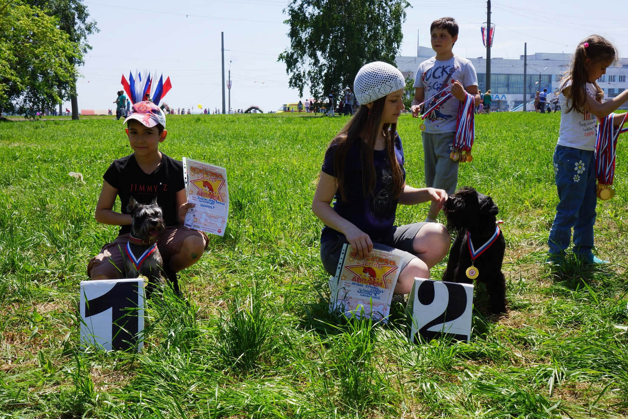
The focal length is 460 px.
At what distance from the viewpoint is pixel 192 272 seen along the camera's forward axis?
4100 millimetres

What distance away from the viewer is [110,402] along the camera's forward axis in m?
2.18

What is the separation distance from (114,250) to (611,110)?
4092mm

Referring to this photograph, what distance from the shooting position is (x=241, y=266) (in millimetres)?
4164

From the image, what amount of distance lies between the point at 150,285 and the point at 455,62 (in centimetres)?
371

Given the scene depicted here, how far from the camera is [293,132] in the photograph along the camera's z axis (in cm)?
1565

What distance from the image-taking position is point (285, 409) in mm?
2193

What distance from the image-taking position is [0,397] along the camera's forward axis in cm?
222

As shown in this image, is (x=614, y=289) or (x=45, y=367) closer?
(x=45, y=367)

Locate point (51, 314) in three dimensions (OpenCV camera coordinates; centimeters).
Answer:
(-185, 74, 319)

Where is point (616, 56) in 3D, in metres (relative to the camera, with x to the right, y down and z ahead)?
(2.49, -1.25, 3.79)

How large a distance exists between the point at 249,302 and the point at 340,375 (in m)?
0.90

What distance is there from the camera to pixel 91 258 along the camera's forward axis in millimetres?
4248

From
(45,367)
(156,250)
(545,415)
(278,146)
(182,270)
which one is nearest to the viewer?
(545,415)

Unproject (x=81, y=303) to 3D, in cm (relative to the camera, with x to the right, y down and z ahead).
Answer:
(-139, 56, 271)

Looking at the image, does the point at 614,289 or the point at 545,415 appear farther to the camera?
the point at 614,289

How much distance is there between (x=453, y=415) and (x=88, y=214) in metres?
4.64

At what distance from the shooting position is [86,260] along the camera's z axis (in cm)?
415

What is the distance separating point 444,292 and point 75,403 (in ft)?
6.96

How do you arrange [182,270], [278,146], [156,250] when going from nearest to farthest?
[156,250]
[182,270]
[278,146]

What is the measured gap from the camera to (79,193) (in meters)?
6.26

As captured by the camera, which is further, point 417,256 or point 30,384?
point 417,256

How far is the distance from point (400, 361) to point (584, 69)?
9.61 ft
